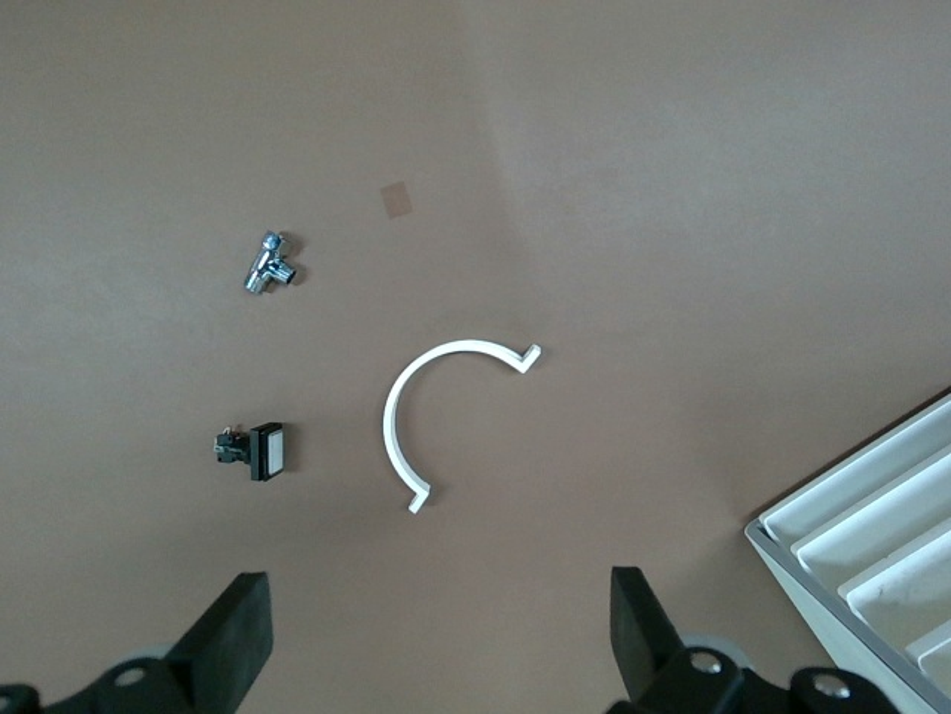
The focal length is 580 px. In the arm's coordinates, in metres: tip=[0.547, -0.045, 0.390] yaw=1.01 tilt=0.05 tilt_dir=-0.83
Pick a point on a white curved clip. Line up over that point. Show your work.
White curved clip: at (520, 363)
Spot straight below the gripper: (475, 370)
Error right in the image ≈ 0.043 m
Error up in the image ≈ 0.009 m
Image right, in the arm's axes = (cos(yaw), sin(yaw)) = (cos(1.01), sin(1.01)) = (0.532, 0.847)
Image up, in the arm's axes = (-sin(yaw), cos(yaw)) = (-0.847, 0.532)
Move = error right × image right + error up × image up = 0.043 × (0.532, 0.847) + 0.009 × (-0.847, 0.532) = (0.015, 0.041) m
Target = tip + move = (0.547, -0.045) + (0.015, 0.041) = (0.562, -0.004) m
Distance to move = √(0.015² + 0.041²) = 0.044 m
Lined up to begin with (within 0.02 m)? 0.044 ≥ 0.02, so no
